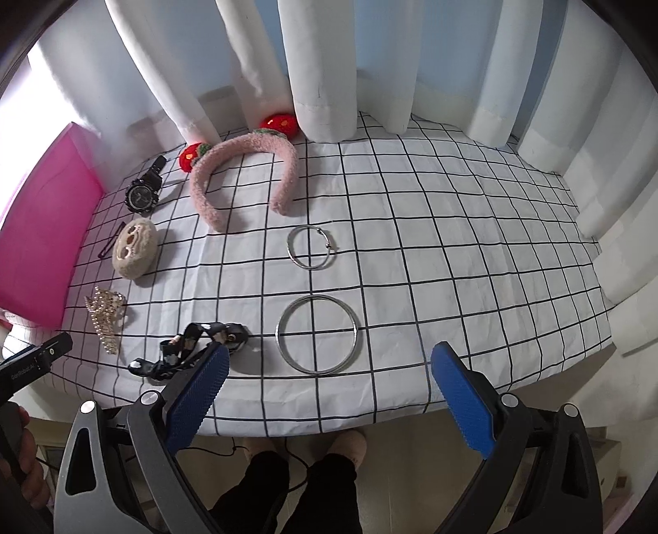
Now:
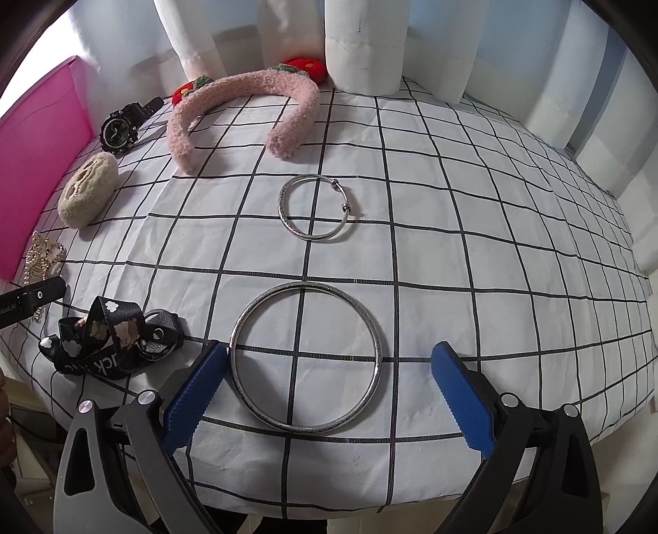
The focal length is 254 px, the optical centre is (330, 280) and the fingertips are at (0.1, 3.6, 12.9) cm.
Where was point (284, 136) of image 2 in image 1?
[282, 201]
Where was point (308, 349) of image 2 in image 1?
[319, 329]
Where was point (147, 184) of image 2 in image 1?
[186, 240]
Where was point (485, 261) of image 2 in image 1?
[418, 264]
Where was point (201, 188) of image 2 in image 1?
[232, 242]
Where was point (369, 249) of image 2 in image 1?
[344, 268]
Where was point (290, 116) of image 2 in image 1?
[282, 183]
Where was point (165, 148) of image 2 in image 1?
[189, 208]
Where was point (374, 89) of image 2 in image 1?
[337, 138]
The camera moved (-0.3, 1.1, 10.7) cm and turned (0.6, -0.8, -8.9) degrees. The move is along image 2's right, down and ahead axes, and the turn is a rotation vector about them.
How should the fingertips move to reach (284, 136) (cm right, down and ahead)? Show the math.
Same point in image 1: (282, 201)
Lens distortion: too large to triangulate
Estimated depth ≈ 15.5 cm
Right of the camera ≈ -3.2 cm
Down from the camera ≈ -10.1 cm
From the fingertips = (right, down, depth) - fingertips = (-3.2, -10.1, 15.5) - (0.1, 3.6, 12.9) = (-3.3, -13.7, 2.6) cm
Between the fingers? no
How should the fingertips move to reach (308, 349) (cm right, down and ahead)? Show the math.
Same point in image 1: (319, 329)
Lens distortion: too large to triangulate
Estimated depth ≈ 11.4 cm
Right of the camera = (x - centre x) * depth / focal length = (308 - 330) * 11.4 / 254 = -1.0 cm
Down from the camera = (y - centre y) * depth / focal length = (349 - 280) * 11.4 / 254 = 3.1 cm
From the fingertips = (right, down, depth) - fingertips = (-1.0, 3.1, 11.4) - (0.1, 3.6, 12.9) = (-1.1, -0.5, -1.5) cm
Between the fingers? yes
